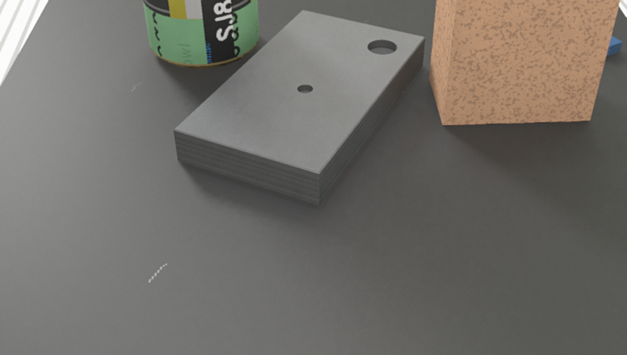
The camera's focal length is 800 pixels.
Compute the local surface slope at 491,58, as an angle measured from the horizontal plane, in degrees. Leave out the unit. 90
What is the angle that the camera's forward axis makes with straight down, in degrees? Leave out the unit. 51
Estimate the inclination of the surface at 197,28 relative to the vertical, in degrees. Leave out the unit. 0
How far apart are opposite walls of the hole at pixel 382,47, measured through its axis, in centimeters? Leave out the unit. 1.3
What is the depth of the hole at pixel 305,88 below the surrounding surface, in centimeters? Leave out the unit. 0.3
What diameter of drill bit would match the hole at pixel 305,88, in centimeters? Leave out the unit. 0.7
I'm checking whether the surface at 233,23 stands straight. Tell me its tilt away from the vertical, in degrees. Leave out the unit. 0
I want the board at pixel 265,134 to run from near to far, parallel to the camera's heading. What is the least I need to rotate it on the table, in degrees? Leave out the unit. 27
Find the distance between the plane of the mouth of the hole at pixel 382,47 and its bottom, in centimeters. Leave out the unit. 0.4
